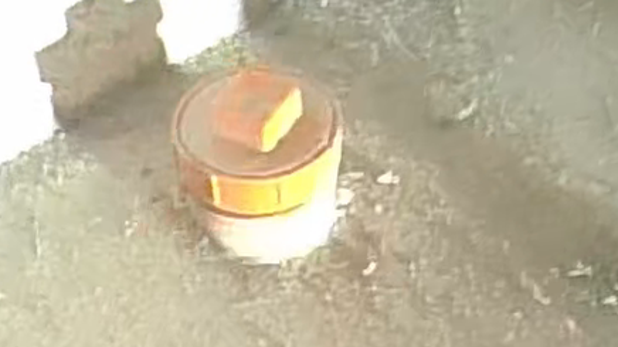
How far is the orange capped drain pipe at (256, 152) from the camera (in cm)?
74.6
